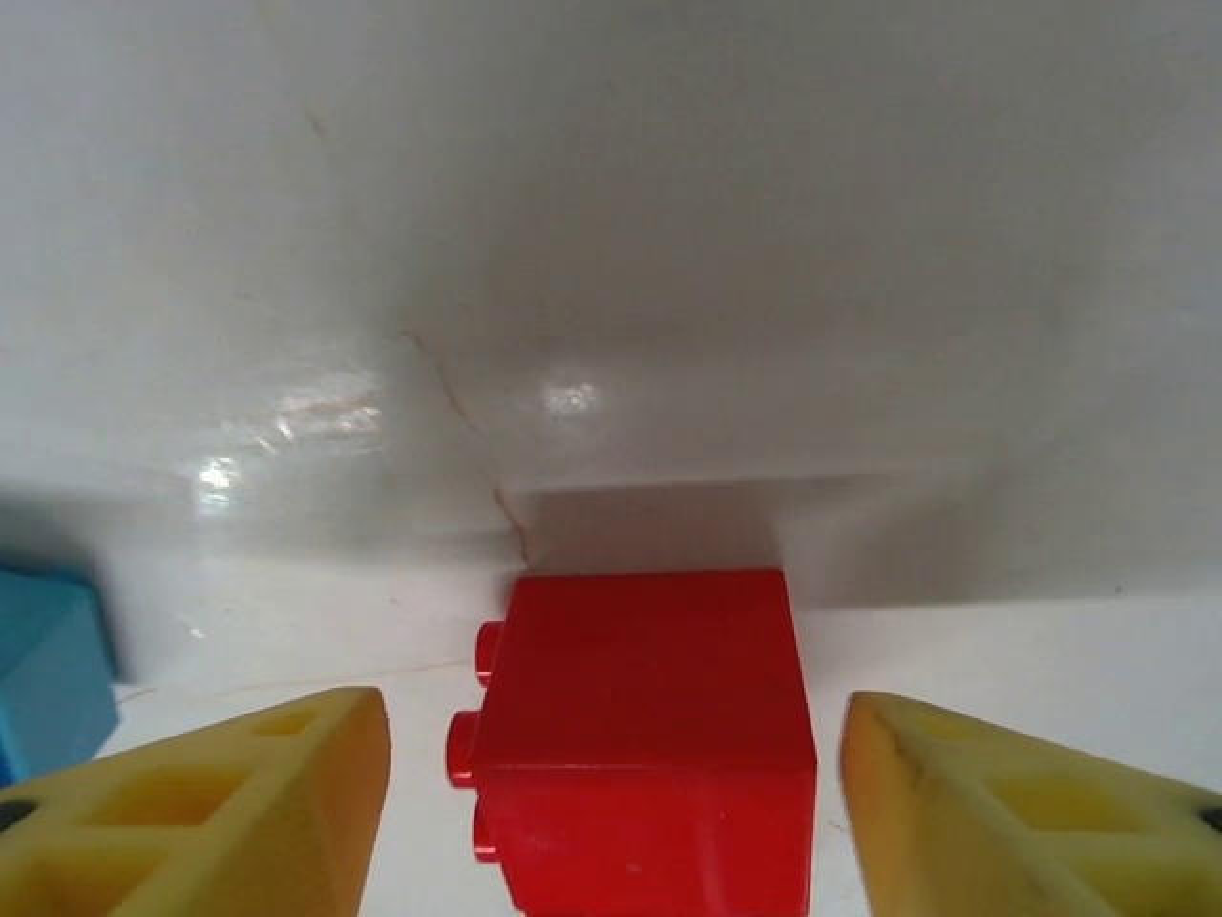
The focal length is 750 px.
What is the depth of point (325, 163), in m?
0.080
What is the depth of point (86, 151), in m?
0.081
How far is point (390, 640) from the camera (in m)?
0.118
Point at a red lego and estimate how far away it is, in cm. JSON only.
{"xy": [634, 755], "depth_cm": 8.2}
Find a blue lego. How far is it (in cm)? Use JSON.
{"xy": [58, 698], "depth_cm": 10.8}
